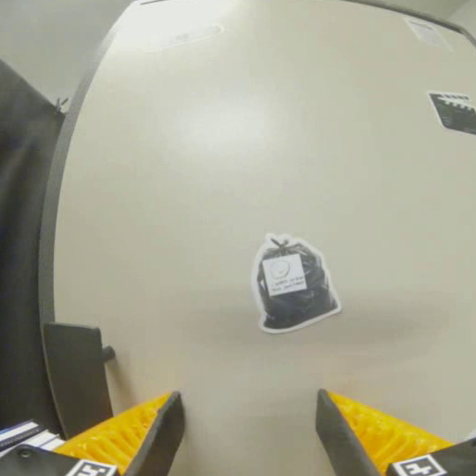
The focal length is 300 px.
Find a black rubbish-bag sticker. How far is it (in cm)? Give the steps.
Position in the image: (292, 279)
Edges: (254, 291), (326, 267)
Size in the image = sqrt((326 - 254)^2 + (291 - 267)^2) = 76 px
True size ≈ 4.0 cm
Depth = focal length * true size / size in the image = 300 * 4.0 / 76 = 15.8 cm
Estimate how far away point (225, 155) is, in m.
0.167
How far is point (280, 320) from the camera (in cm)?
15.4
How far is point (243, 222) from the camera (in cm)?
16.1
